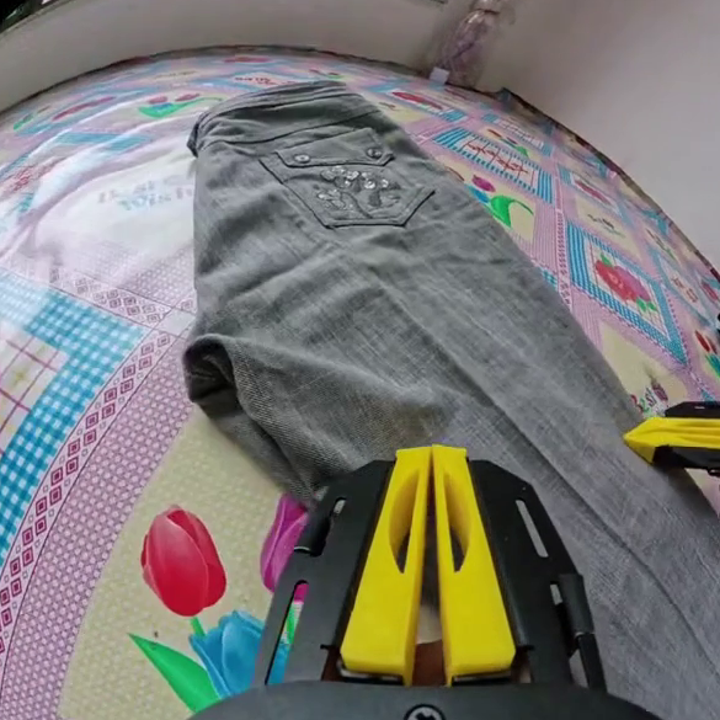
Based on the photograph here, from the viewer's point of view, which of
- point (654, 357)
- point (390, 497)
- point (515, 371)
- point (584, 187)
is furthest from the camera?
point (584, 187)

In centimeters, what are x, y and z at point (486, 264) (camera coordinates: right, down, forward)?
(10.0, -8.3, 27.6)

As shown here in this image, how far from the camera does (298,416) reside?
0.163 meters

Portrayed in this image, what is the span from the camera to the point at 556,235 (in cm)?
43.7

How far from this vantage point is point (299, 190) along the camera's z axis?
0.963 ft

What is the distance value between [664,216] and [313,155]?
133.0 centimetres

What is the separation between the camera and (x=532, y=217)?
447 millimetres

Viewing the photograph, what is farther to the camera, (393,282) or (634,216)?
(634,216)

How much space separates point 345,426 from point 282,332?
0.067 metres

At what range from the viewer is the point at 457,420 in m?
0.180

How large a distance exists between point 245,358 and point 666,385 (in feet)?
1.378

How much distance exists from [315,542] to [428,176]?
34.8cm

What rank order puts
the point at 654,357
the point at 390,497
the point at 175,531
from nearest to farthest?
1. the point at 390,497
2. the point at 175,531
3. the point at 654,357

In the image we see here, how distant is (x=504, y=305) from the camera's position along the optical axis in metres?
0.254

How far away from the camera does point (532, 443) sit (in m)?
0.178

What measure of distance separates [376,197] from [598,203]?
27.24 inches

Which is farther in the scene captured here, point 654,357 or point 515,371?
point 654,357

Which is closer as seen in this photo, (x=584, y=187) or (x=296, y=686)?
(x=296, y=686)

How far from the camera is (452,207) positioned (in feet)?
1.015

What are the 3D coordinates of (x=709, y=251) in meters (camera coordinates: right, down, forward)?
(1.162, -0.498, 0.812)

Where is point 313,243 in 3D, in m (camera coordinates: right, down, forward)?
(-0.035, -0.084, 0.252)

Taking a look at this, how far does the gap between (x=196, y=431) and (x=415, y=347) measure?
128mm

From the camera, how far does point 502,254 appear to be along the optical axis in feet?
0.929
